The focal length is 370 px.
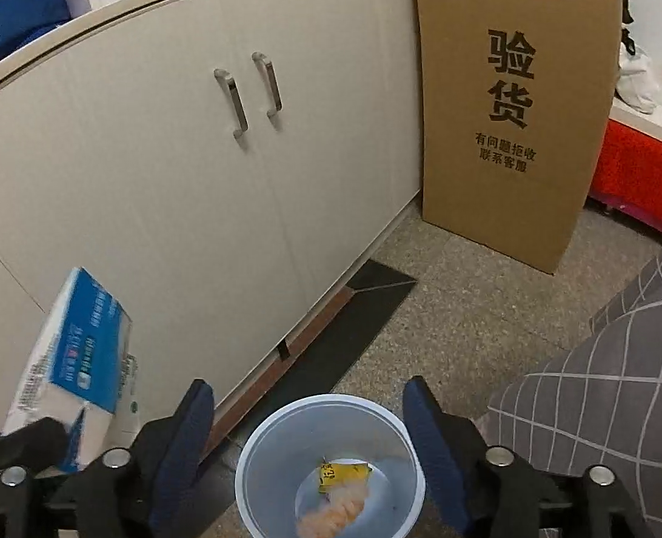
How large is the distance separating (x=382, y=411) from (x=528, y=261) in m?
0.703

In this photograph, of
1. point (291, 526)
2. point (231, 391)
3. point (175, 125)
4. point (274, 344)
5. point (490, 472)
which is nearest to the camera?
point (490, 472)

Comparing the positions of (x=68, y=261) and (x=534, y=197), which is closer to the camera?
(x=68, y=261)

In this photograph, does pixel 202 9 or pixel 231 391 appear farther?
pixel 231 391

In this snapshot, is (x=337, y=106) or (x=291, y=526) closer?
(x=291, y=526)

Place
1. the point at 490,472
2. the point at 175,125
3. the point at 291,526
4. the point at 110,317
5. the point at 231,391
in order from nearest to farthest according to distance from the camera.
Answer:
the point at 490,472, the point at 110,317, the point at 175,125, the point at 291,526, the point at 231,391

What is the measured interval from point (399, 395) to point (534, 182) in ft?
1.921

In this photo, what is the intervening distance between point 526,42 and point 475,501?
2.651 ft

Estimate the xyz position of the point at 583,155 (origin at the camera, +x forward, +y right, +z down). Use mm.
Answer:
(660, 558, -256)

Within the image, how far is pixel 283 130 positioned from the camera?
557 mm

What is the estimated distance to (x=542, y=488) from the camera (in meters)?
0.063

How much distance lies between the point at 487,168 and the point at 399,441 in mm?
685

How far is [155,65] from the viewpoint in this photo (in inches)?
13.68

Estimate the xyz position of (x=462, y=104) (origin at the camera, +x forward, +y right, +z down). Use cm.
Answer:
(77.4, 30.9, -38.3)

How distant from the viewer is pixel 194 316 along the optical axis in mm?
559

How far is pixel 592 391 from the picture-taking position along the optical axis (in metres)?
0.170

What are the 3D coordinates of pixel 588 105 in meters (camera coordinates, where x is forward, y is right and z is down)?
(0.581, 0.533, -0.341)

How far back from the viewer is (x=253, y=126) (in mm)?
508

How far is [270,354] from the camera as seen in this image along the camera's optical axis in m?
0.785

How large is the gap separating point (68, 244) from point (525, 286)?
98.0 centimetres

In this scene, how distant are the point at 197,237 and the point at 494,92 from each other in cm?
68.0

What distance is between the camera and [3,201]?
0.264m

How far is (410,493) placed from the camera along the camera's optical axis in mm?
422
